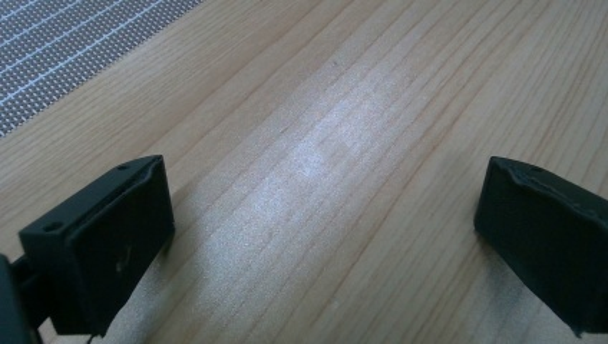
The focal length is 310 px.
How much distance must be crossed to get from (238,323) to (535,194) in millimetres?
81

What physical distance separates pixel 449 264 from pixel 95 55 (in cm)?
14.8

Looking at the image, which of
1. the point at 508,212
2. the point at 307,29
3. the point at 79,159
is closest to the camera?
the point at 508,212

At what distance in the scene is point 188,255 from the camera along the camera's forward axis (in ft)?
0.304

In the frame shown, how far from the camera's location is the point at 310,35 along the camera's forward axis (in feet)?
0.416

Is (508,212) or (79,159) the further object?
(79,159)

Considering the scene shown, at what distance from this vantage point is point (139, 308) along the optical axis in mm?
87

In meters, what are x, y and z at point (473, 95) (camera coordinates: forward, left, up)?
(0.116, -0.064, 0.029)

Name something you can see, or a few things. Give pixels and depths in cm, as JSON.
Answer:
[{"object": "bare table", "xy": [344, 108], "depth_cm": 11.3}]

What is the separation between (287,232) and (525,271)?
6.2 centimetres

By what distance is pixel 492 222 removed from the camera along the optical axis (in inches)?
3.20

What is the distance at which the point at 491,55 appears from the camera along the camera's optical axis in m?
0.124

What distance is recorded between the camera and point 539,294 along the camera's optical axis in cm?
6.9

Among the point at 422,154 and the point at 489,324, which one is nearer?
the point at 489,324

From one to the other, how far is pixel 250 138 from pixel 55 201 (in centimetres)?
6.5

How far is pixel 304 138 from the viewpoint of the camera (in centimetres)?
10.8

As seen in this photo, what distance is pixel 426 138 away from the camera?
109 mm

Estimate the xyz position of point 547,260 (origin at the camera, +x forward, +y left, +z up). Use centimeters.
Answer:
(6.7, -5.3, -1.9)
